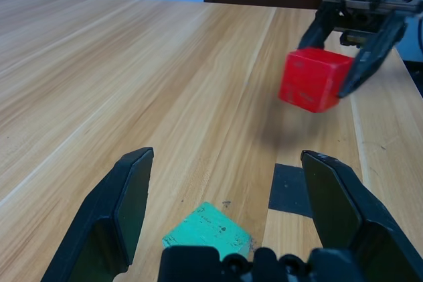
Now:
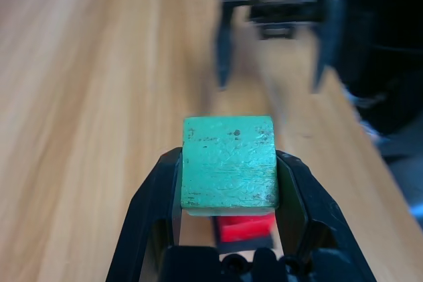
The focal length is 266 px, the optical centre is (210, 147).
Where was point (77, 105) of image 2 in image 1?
[184, 82]
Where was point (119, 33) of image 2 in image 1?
[230, 45]
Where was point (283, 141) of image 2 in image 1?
[356, 143]
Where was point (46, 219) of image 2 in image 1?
[140, 143]
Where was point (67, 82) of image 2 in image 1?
[182, 67]
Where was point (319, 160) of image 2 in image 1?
[390, 166]
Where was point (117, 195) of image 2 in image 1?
[196, 143]
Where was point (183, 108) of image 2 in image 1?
[268, 100]
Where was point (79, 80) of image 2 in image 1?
[191, 67]
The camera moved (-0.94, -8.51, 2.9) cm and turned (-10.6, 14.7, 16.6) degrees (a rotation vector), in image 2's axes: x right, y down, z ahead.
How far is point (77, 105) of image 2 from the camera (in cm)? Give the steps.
Same point in image 1: (184, 82)
Lens distortion: small
Corrected for the turn = (184, 82) rotated by (10.6, -14.7, -16.6) degrees = (80, 43)
Parallax in y = 43 - 105 = -62 px
Pixels from centre = 43 - 147 = -104 px
Depth = (focal length * move down - pixels from centre * move ahead) / parallax = (266 * (-8.51) - (-104) * 2.9) / (-62) = (-2263.66 - (-301.6)) / (-62) = -1962.06 / (-62) = 31.6 cm
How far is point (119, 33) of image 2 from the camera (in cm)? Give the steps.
Same point in image 1: (230, 45)
Lens distortion: small
Corrected for the turn = (230, 45) rotated by (10.6, -14.7, -16.6) degrees = (119, -11)
Parallax in y = -11 - 33 = -44 px
Pixels from centre = -11 - 147 = -158 px
Depth = (focal length * move down - pixels from centre * move ahead) / parallax = (266 * (-8.51) - (-158) * 2.9) / (-44) = (-2263.66 - (-458.2)) / (-44) = -1805.46 / (-44) = 41.0 cm
